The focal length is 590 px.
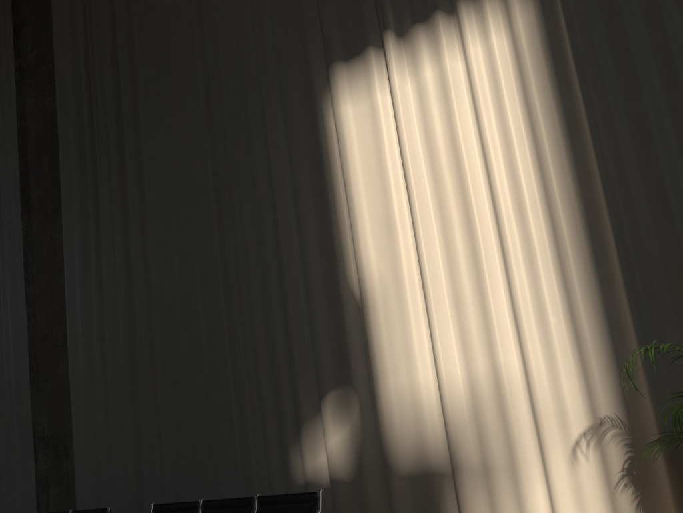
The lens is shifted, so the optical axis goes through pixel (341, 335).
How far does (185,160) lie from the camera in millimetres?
6266

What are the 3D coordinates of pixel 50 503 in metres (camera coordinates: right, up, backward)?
(-3.68, -2.12, -7.41)

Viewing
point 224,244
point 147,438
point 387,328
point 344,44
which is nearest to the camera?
point 387,328

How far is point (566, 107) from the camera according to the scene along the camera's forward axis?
4.18m

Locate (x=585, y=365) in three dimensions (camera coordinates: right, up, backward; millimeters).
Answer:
(1642, -201, -3948)

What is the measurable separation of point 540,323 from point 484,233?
0.81m

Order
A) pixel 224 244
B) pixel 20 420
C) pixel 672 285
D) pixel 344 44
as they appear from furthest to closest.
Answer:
pixel 20 420 > pixel 224 244 > pixel 344 44 > pixel 672 285

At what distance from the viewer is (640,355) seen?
12.2 feet

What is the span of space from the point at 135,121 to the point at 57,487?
456 cm

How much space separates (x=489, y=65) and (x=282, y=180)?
208 cm

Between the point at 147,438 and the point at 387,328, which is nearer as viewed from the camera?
the point at 387,328

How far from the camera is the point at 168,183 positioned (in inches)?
251

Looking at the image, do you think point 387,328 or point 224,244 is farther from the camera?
point 224,244

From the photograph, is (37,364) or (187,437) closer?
(187,437)

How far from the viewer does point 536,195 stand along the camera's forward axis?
14.0 ft

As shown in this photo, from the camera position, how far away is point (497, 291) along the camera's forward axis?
14.3 feet

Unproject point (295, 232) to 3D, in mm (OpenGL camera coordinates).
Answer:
(-427, 961, -5474)

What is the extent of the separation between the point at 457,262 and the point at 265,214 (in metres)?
2.04

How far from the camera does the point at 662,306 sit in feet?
12.3

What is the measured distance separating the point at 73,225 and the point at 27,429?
106 inches

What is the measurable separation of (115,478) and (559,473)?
4.79 metres

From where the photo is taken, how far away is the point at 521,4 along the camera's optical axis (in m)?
4.38

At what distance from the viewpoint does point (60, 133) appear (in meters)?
7.56
